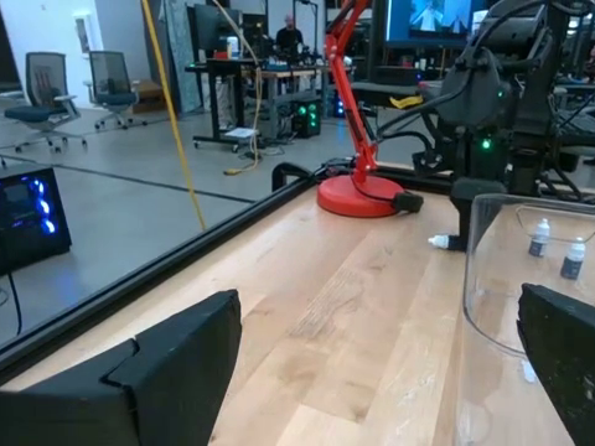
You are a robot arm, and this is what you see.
Tell me which of the spot at <8, 325> and the spot at <99, 164> sits nearer to the lens.
I'd say the spot at <8, 325>.
What's the camera depth reading for the spot at <555, 278>?
That's 1.4 feet.
What distance is the spot at <246, 379> from the camera at?
1.0 feet or so.
